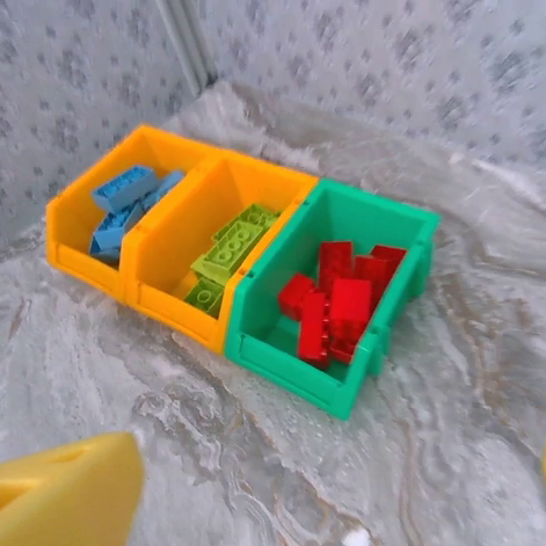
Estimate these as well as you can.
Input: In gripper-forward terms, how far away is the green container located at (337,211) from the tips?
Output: 35.2 cm
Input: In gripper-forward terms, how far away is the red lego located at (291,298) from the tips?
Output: 29.2 cm
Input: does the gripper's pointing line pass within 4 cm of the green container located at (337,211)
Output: no
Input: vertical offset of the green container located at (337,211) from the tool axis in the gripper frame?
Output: down by 5.5 cm
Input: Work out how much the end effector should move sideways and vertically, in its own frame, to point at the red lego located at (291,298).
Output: left by 4.1 cm and down by 11.8 cm
